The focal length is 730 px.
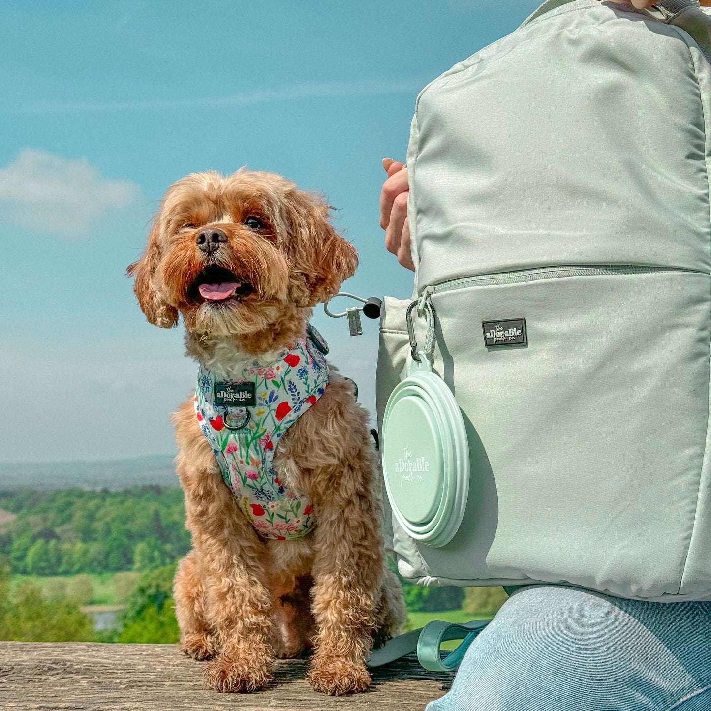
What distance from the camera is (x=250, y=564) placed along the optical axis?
8.45ft

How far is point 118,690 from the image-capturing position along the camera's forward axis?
8.05 ft

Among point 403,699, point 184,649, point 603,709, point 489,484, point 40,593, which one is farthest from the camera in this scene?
point 40,593

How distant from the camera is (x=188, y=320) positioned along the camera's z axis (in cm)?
250

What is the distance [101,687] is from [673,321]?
2.22 meters

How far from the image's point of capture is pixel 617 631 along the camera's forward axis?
4.47 feet

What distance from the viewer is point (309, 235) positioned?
2.63 m

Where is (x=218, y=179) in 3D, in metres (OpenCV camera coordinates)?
(-0.49, -0.63, 2.62)

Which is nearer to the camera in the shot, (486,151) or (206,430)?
(486,151)

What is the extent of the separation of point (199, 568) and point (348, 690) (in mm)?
711

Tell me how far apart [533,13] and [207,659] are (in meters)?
2.42

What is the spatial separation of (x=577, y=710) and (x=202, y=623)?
6.01 feet

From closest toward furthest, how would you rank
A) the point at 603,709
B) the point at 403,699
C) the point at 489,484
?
the point at 603,709
the point at 489,484
the point at 403,699

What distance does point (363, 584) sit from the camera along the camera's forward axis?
252 cm

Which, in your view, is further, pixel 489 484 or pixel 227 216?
pixel 227 216

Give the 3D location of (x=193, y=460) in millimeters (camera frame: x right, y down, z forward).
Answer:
(-556, 360, 2494)

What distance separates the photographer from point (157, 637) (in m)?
6.13

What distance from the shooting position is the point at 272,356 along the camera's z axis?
2.42 meters

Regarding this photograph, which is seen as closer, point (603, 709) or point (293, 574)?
point (603, 709)

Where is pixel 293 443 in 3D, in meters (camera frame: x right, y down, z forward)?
(-0.20, 0.29, 2.38)

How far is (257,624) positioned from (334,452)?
674mm

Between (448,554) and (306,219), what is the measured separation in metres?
1.44

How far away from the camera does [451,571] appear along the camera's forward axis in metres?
1.64
